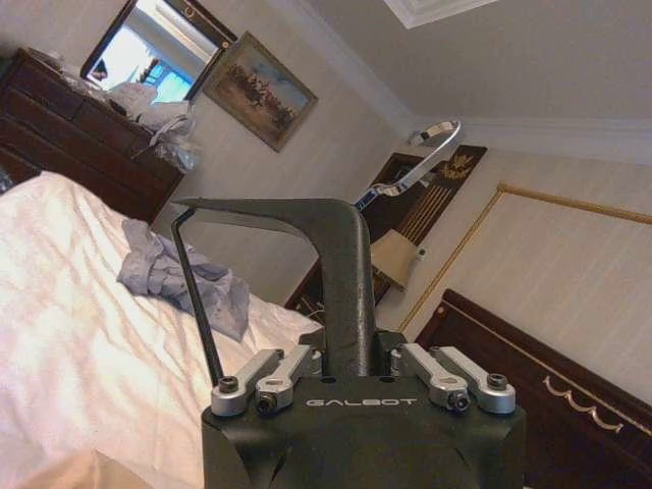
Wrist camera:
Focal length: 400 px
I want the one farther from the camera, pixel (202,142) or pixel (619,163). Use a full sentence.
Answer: Depth comparison of pixel (202,142) and pixel (619,163): the farther is pixel (202,142).
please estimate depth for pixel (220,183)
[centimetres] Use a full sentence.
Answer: Along the camera's viewing axis, pixel (220,183) is 354 cm out.
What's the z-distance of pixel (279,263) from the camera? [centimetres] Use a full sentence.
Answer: The distance between the lens and pixel (279,263) is 399 cm.
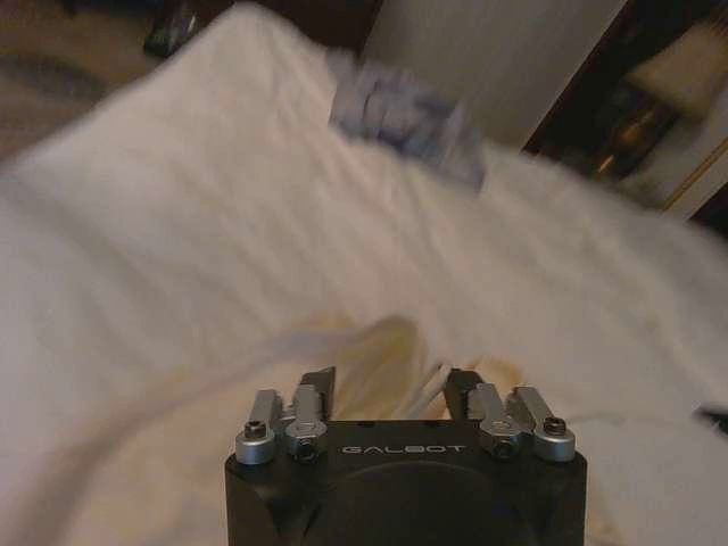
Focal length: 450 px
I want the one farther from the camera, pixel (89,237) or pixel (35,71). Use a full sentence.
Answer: Depth comparison of pixel (89,237) and pixel (35,71): the farther is pixel (35,71).
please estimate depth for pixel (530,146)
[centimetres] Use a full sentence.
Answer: Along the camera's viewing axis, pixel (530,146) is 354 cm out.
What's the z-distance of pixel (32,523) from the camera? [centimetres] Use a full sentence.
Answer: The distance between the lens and pixel (32,523) is 23 cm.
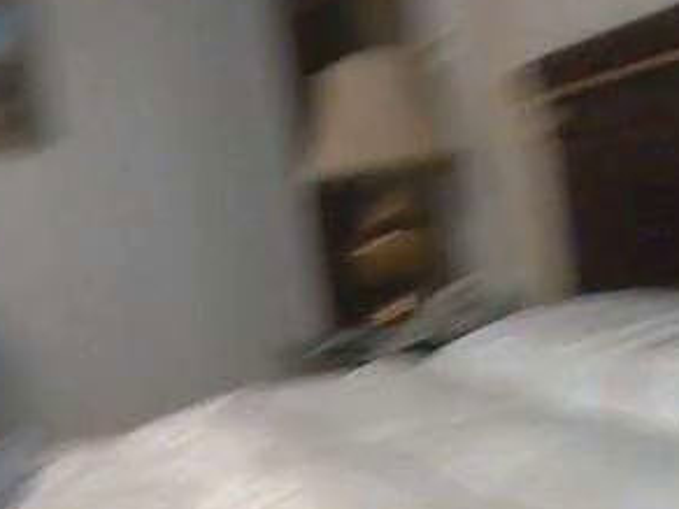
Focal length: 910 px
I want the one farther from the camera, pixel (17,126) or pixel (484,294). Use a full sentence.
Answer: Depth comparison of pixel (17,126) and pixel (484,294): the farther is pixel (17,126).
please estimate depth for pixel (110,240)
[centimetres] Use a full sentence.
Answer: Along the camera's viewing axis, pixel (110,240) is 357 cm out.
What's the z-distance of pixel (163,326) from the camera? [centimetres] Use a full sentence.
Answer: The distance between the lens and pixel (163,326) is 364 cm.
